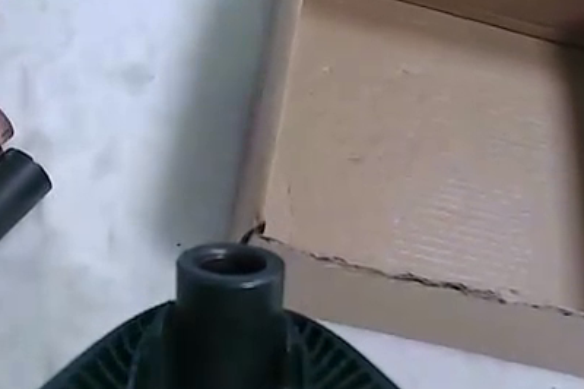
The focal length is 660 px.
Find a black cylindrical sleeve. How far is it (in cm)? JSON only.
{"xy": [229, 299], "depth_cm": 11.6}
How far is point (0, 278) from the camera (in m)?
0.202
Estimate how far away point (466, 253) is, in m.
0.239
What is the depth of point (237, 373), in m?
0.121
